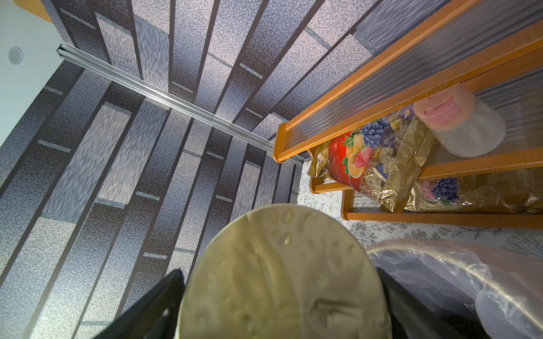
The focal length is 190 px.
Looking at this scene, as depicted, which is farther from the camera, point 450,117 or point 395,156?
point 395,156

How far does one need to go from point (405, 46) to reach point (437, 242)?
0.237 m

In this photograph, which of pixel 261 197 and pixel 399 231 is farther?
pixel 261 197

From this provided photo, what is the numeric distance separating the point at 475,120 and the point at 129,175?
33.04 inches

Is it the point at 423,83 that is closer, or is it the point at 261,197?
the point at 423,83

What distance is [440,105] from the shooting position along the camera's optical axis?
0.222 metres

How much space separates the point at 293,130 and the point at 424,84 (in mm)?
292

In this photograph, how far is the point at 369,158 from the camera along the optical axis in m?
0.360

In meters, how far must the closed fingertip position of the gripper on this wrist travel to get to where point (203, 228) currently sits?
0.703

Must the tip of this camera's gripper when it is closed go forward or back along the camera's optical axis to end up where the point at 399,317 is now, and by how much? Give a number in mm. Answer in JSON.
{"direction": "back", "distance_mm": 20}

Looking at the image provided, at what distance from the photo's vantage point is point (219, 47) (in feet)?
1.631

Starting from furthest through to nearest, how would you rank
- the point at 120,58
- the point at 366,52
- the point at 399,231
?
the point at 120,58 > the point at 399,231 > the point at 366,52

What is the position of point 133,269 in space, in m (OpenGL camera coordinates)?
(-0.448, -0.294, -0.604)

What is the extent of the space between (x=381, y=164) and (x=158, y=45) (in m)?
0.637

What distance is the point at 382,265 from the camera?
23.8 centimetres

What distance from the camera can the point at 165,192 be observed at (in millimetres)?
681

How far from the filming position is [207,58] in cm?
53.8

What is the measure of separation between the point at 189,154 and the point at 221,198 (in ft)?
0.672

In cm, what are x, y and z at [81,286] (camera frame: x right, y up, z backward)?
(-55.3, -30.8, -54.2)

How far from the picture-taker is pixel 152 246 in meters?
0.637

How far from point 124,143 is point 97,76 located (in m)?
0.222

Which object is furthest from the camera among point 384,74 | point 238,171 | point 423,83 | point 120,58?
point 238,171

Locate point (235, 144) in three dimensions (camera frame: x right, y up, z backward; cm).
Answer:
(-17.1, 11.2, -85.1)

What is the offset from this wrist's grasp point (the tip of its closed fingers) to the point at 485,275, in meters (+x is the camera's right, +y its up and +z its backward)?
(0.165, -0.026, -0.054)

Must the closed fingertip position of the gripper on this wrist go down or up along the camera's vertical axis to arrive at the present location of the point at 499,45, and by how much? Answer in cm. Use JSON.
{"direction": "up", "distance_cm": 15.6}

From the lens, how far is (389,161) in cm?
33.1

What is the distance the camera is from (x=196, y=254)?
2.298 ft
